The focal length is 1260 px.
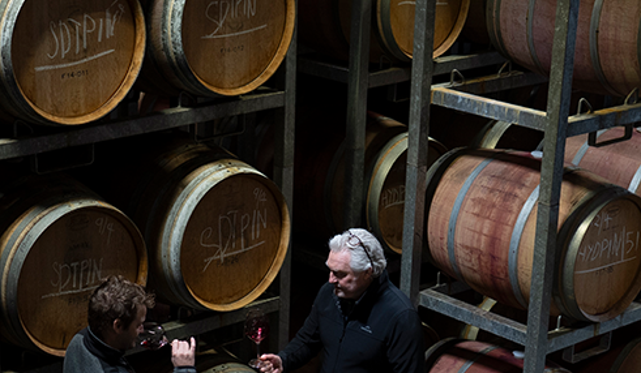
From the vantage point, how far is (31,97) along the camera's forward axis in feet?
17.6

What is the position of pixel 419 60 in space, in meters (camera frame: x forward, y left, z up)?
(6.63, -0.51, 0.64)

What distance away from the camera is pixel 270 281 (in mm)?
6514

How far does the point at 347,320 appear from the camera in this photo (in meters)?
6.35

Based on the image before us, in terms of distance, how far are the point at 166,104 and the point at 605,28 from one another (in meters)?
2.96

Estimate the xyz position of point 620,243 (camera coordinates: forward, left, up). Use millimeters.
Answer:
(6581, -1527, -296)

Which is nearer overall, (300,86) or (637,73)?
(637,73)

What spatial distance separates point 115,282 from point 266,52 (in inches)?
62.9

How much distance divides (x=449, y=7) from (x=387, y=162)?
939 mm

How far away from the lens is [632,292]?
6.76 meters

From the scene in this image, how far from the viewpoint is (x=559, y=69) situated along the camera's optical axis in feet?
20.1

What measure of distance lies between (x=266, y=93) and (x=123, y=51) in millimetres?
1051

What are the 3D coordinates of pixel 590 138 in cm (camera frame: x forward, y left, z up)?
(679, -141, 24)

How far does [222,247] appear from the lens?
6.27 m

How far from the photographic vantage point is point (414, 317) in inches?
246

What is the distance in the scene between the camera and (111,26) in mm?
5584

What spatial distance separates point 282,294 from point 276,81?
1.15 m

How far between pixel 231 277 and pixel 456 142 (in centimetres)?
234

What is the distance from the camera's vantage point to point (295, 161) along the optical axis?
7.84 meters
